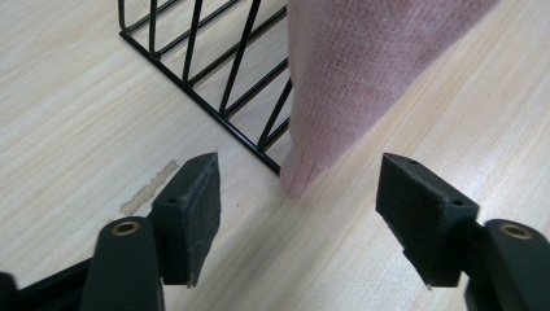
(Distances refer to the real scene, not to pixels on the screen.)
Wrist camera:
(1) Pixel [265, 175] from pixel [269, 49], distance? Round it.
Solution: 9 cm
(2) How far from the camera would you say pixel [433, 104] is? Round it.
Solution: 19 cm
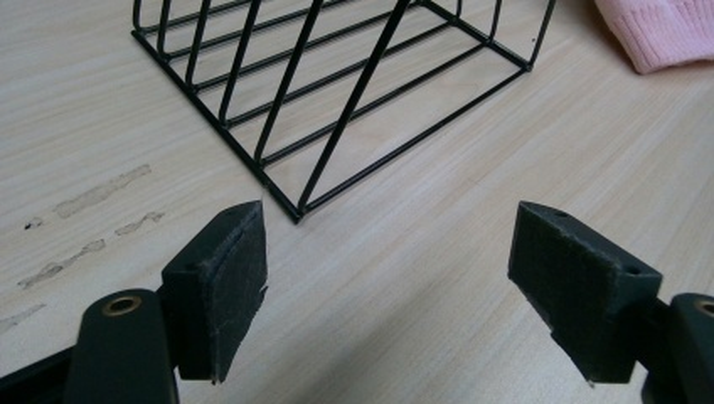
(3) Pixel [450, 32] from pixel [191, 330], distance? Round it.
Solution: 26 cm
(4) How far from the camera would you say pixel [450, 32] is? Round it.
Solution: 26 cm
